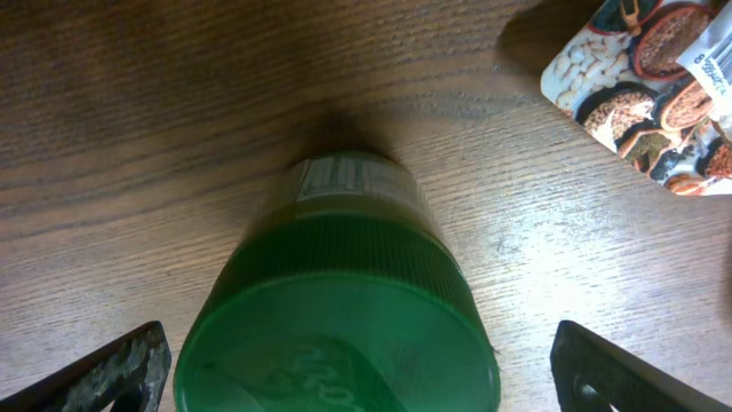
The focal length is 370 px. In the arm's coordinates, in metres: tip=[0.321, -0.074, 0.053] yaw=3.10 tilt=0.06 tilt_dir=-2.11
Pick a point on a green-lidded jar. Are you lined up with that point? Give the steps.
Green-lidded jar: at (339, 330)
Going straight down, the gripper lands at: (359, 232)
Error right in the picture ~ -0.005 m
Error up in the picture ~ 0.021 m (measured in the arm's xy plane; from this camera angle, the point appears below the landing spot)
Picture right, in the arm's axes = (cos(yaw), sin(yaw)) = (cos(3.10), sin(3.10)) = (-0.999, 0.042)
Picture up, in the arm's axes = (-sin(yaw), cos(yaw)) = (-0.042, -0.999)
Move = error right * picture right + error up * picture up = -0.005 * (-0.999, 0.042) + 0.021 * (-0.042, -0.999) = (0.004, -0.021) m
New position = tip + move = (0.321, -0.074) + (0.004, -0.021) = (0.325, -0.095) m
Distance to move = sqrt(0.004**2 + (-0.021)**2) = 0.021 m
Lined up (within 0.02 m)? 0.021 >= 0.02, so no
